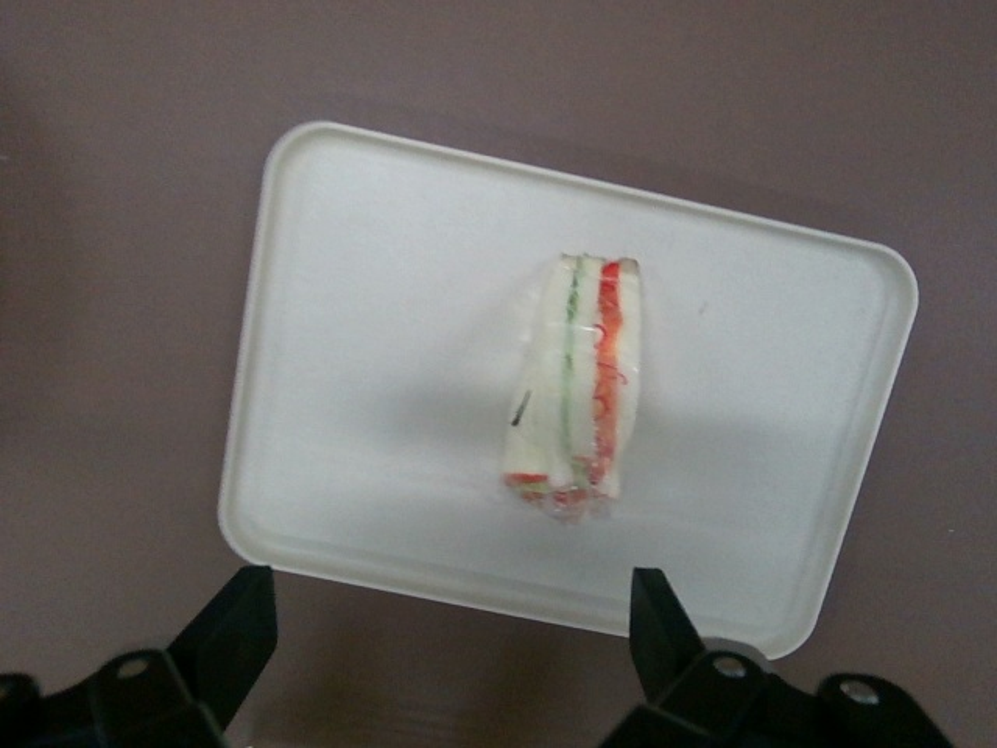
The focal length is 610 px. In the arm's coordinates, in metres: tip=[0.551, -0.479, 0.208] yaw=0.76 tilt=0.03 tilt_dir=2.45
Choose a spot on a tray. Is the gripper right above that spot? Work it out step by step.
Tray: pixel (402, 256)
Going straight down, the gripper lands at: (482, 422)
Gap right in the picture ≈ -0.044 m
Gap up in the picture ≈ 0.099 m
Picture right, in the arm's axes = (cos(yaw), sin(yaw)) = (cos(0.76), sin(0.76)) = (0.725, 0.689)
Picture up, in the arm's axes = (-sin(yaw), cos(yaw)) = (-0.689, 0.725)
Move = gap right × picture right + gap up × picture up = -0.044 × (0.725, 0.689) + 0.099 × (-0.689, 0.725) = (-0.100, 0.041) m
Goal = tip + move = (0.551, -0.479) + (-0.100, 0.041) = (0.451, -0.438) m
Distance to move = √((-0.100)² + 0.041²) = 0.108 m
Lined up (within 0.02 m)? 0.108 ≥ 0.02, so no
